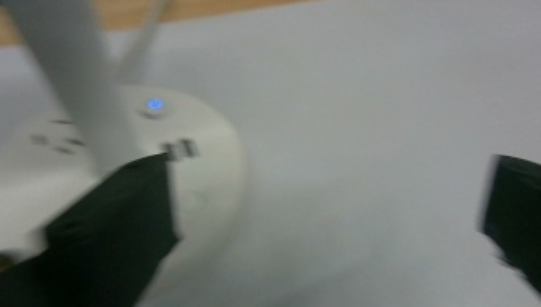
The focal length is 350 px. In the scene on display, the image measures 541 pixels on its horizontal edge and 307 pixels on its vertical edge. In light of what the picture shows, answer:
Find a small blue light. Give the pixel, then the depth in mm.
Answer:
(153, 105), 193 mm

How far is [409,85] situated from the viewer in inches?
10.72

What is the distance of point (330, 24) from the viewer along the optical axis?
1.030ft

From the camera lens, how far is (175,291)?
163mm

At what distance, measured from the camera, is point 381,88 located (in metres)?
0.27

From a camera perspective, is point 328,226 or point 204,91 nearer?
point 328,226

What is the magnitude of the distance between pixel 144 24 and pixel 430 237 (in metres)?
0.26

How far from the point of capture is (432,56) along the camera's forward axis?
30.0cm

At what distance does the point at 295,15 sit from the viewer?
0.32 m

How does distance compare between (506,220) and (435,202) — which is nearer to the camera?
(506,220)

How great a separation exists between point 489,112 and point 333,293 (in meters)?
0.20

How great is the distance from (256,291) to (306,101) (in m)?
0.14

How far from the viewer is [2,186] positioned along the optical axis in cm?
15.8

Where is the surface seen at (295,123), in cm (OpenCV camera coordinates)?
(1.7, -2.1, 23.6)

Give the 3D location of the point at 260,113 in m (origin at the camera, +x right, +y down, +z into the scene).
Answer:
(-0.007, -0.027, 0.239)

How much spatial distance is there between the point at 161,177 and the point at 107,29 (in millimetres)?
271

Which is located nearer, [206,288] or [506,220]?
[506,220]

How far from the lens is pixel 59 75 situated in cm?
11.6
